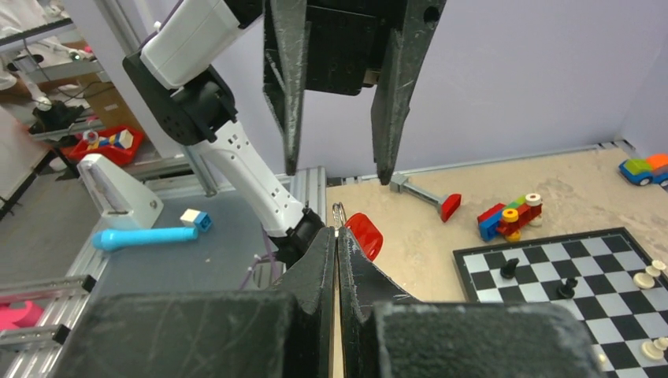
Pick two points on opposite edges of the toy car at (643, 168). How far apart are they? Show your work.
True span ≈ 5.4 cm
Endpoints: (643, 159), (643, 185)
Span in the image = 185 − 159 = 26 px
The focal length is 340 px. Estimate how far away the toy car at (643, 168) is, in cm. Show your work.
Distance from the camera = focal length × true span ÷ span in the image = 340 × 5.4 ÷ 26 = 70.6 cm
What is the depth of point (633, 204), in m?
0.680
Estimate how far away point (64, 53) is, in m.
0.921
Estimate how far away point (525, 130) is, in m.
0.827
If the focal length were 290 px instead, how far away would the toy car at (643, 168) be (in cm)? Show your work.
Distance from the camera = focal length × true span ÷ span in the image = 290 × 5.4 ÷ 26 = 60.2 cm
